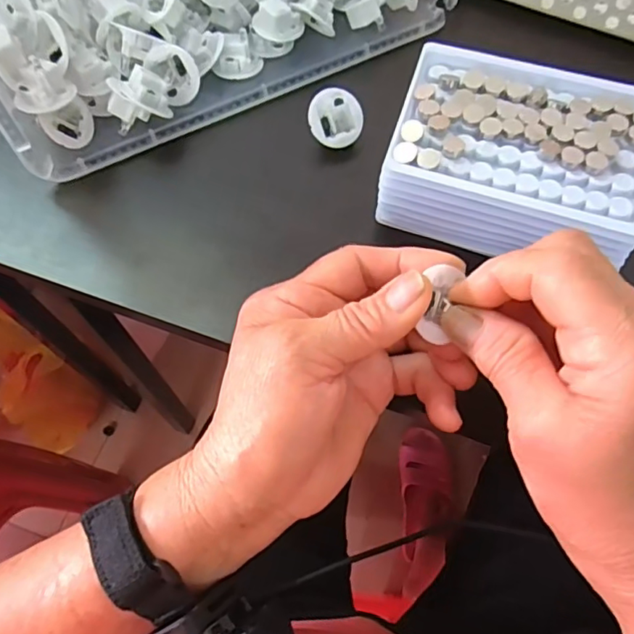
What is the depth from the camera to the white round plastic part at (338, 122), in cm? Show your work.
Opposite edges: (335, 87), (335, 149)
Actual size parallel to the image plane ~ 3.8 cm
Apparent size = 149 - 87 = 62 px
Focal length ~ 540 px
Depth = focal length * actual size / apparent size = 540 * 3.8 / 62 = 33.1 cm
